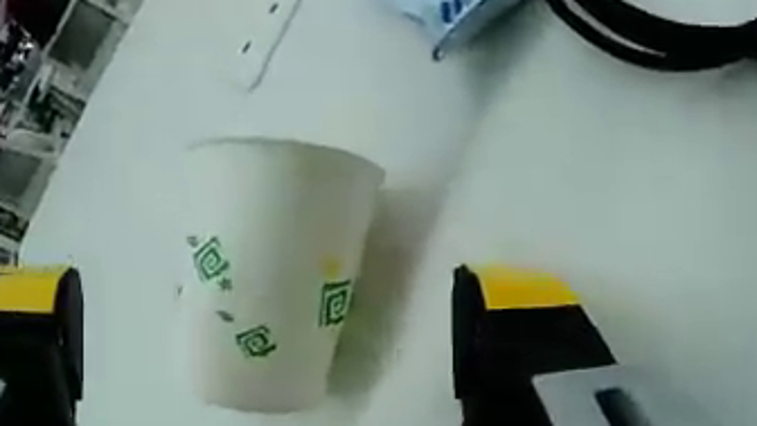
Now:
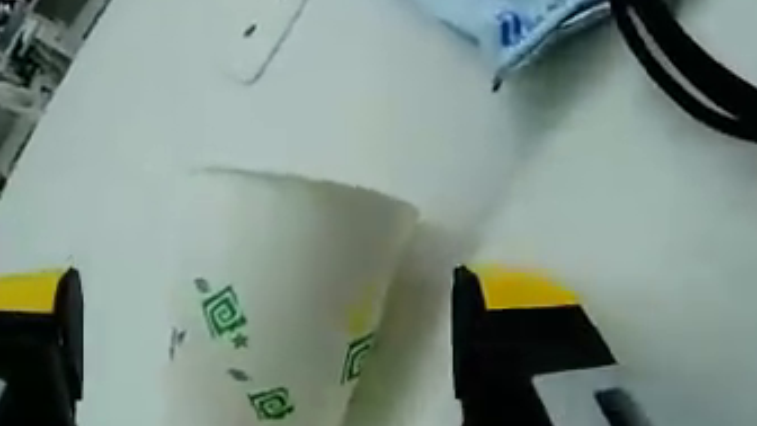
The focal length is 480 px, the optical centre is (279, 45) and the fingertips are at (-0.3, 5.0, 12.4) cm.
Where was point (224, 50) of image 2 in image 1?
[224, 66]
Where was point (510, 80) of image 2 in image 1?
[454, 51]
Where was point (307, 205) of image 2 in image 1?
[283, 163]
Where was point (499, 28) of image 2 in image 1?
[439, 8]
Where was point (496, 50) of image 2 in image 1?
[438, 28]
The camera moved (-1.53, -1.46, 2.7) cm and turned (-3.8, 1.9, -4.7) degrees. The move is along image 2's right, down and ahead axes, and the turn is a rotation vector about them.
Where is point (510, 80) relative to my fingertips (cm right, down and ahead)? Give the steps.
Match in image 1: (454, 51)
Lens distortion: too large to triangulate
Estimated depth ≈ 15.8 cm
Right of the camera ≈ 8.3 cm
Down from the camera ≈ 1.3 cm
Offset = (right, down, depth) − fingertips = (8.3, 1.3, 15.8) − (-0.3, 5.0, 12.4) = (8.6, -3.7, 3.4) cm
Would the fingertips close on that exact spot? no
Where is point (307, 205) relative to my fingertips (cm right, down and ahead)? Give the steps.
Match in image 1: (283, 163)
Lens distortion: small
With the camera's turn undone = (283, 163) rotated by (3.8, -1.9, 4.7) degrees = (259, 129)
Parallax in y = 129 − 205 = -76 px
Pixels from centre = 129 − 45 = 84 px
Depth = (focal length × move down − pixels from centre × move ahead) / parallax = (480 × (-1.46) − 84 × 2.7) / (-76) = (-700.8 − 226.8) / (-76) = -927.6 / (-76) = 12.2 cm
Right of the camera ≈ 0.7 cm
Down from the camera ≈ 4.3 cm
Offset = (right, down, depth) − fingertips = (0.7, 4.3, 12.2) − (-0.3, 5.0, 12.4) = (1.0, -0.7, -0.2) cm
Would the fingertips close on that exact spot? yes
